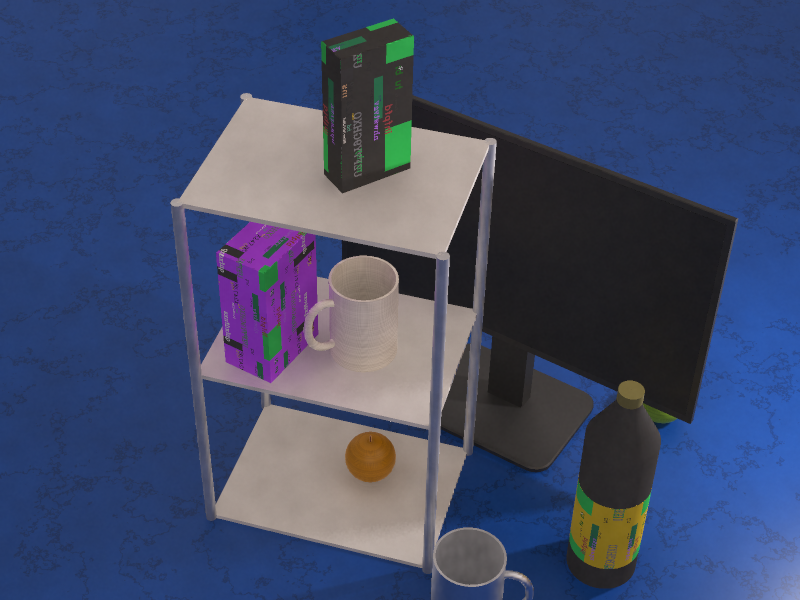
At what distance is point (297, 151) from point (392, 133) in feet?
0.413

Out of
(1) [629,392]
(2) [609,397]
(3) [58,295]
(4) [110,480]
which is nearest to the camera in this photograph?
(1) [629,392]

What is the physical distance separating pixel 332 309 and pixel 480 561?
37.1 centimetres

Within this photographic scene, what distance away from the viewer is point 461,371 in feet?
6.807

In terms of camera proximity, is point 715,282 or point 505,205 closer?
point 715,282

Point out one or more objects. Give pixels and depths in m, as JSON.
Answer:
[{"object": "bottle", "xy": [613, 490], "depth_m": 1.685}, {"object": "monitor", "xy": [571, 291], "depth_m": 1.824}]

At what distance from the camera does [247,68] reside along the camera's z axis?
266.0 cm

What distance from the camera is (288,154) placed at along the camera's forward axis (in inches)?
62.96

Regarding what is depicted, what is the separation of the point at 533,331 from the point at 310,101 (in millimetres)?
856

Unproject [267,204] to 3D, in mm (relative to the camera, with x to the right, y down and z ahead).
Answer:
(-140, -101, 1533)

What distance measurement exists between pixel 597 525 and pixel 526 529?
6.40 inches

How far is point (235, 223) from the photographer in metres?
2.328

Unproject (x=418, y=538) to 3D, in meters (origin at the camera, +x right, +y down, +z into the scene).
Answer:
(0.024, 0.306, 1.856)

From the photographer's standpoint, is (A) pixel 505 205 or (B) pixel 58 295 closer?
(A) pixel 505 205

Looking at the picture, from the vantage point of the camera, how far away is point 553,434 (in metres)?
1.988

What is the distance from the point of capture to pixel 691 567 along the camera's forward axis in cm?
183.7

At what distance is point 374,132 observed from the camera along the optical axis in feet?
4.988

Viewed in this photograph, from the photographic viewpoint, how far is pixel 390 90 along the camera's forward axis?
58.94 inches
